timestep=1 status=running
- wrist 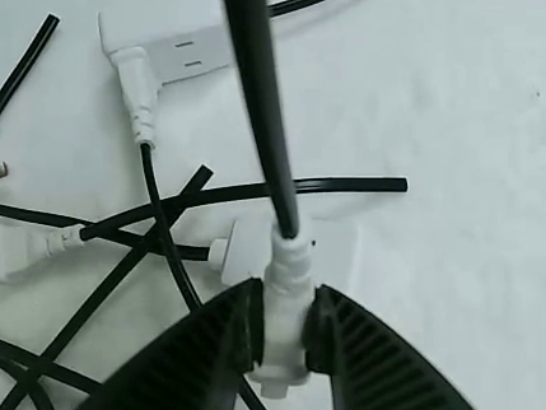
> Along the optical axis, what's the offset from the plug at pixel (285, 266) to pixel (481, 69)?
Around 0.095 metres
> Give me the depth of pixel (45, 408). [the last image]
Around 0.208 metres
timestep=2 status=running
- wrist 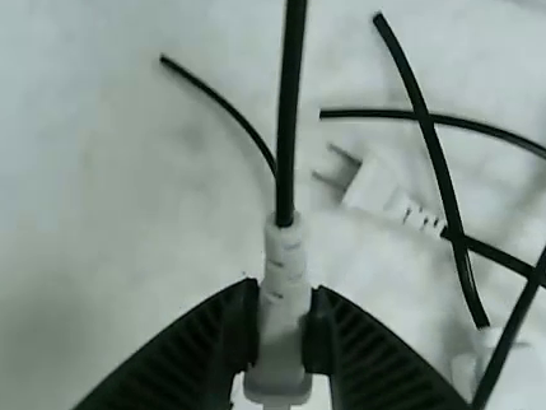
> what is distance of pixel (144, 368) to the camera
Around 0.102 metres
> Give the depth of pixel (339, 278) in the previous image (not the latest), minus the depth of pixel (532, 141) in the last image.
-0.037 metres
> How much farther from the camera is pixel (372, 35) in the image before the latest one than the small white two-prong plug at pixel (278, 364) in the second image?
0.108 metres
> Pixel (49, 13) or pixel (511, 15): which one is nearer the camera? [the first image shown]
Pixel (511, 15)
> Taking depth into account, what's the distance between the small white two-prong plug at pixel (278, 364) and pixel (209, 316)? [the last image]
Around 0.020 metres
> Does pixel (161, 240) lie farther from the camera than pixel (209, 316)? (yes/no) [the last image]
Yes
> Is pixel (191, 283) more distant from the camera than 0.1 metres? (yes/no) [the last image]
Yes
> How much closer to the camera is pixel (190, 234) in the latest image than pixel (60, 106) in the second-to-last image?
0.039 metres
